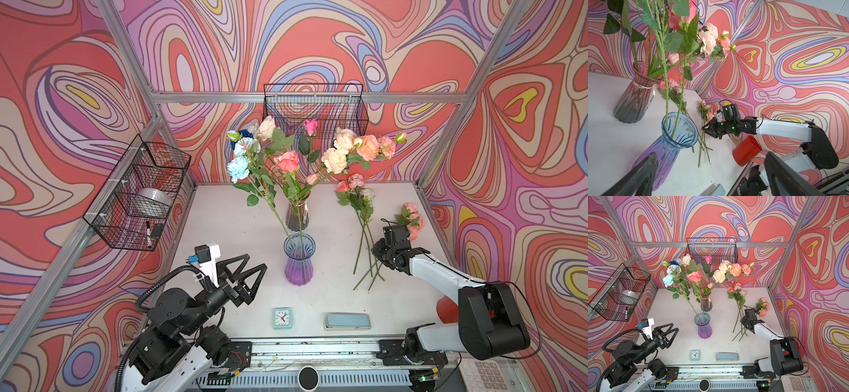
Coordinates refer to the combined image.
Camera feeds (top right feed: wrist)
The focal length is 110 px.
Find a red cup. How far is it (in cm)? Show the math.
Position in the image: (746, 150)
Opposite edges: (735, 160), (757, 141)
Size in the image = sqrt((757 - 735)^2 + (160 - 141)^2) = 29 px
True size: about 18.5 cm
Depth = focal length * true size / size in the image = 110 * 18.5 / 29 = 70.2 cm
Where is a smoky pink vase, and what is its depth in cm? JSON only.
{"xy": [635, 101], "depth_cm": 39.2}
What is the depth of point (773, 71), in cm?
75.6
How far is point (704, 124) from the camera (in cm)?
74.9
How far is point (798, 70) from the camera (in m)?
0.679
